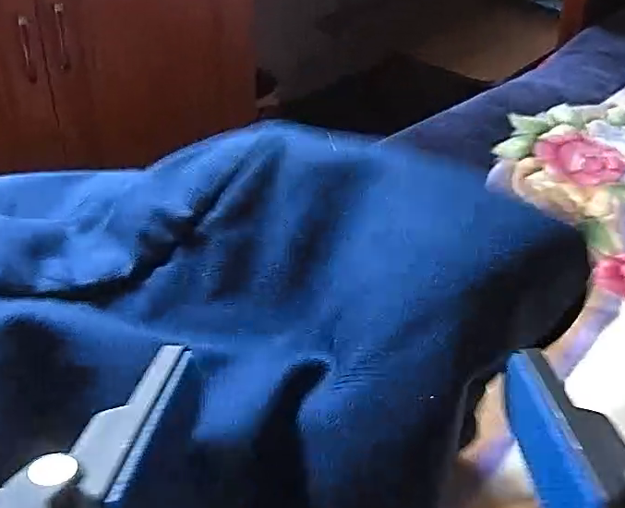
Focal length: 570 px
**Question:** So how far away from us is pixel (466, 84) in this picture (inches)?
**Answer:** 37.1

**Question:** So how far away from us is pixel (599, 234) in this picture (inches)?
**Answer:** 20.1

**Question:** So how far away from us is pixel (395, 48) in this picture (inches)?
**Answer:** 42.9

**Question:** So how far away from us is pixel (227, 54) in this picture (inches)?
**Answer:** 39.6

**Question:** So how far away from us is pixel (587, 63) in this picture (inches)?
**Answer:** 35.0

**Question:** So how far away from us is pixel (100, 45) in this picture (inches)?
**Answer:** 31.8

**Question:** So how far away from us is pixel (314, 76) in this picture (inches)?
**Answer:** 51.2

